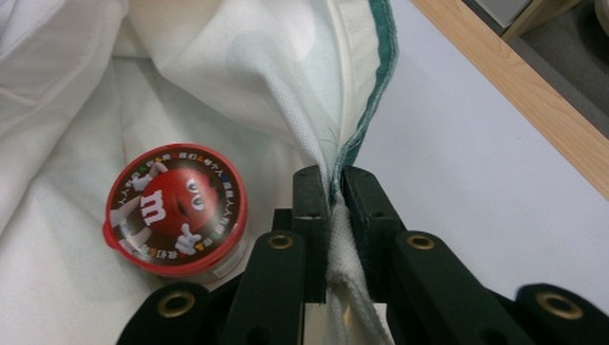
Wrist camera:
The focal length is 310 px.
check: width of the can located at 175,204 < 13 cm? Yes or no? yes
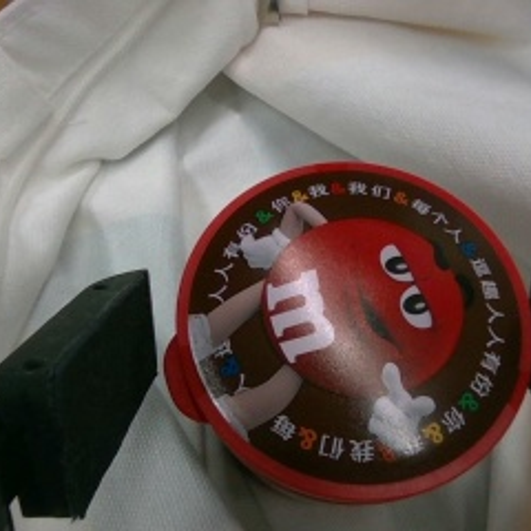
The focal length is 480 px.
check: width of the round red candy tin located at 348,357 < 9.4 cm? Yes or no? yes
